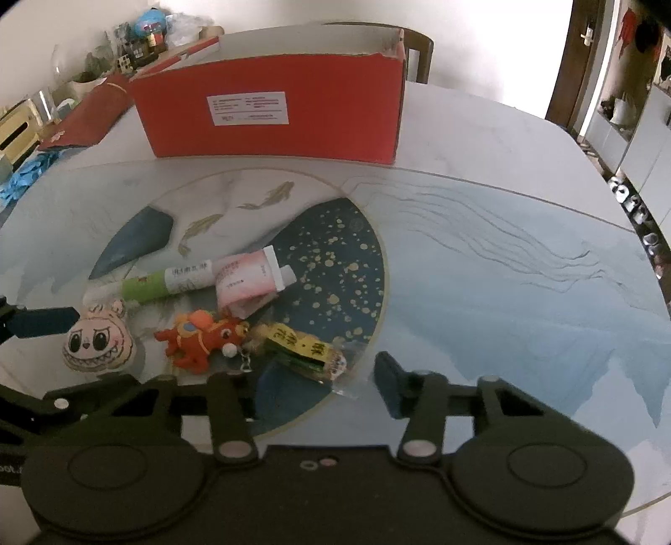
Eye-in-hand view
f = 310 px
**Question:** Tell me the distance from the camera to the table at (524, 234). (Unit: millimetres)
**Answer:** 226

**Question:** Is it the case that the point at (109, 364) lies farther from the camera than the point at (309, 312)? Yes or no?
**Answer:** no

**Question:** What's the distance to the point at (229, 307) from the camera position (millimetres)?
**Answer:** 178

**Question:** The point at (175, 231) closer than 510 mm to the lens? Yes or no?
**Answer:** yes

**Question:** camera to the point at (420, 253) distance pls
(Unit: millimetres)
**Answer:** 216

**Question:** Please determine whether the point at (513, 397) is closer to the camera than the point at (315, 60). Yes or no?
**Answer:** yes

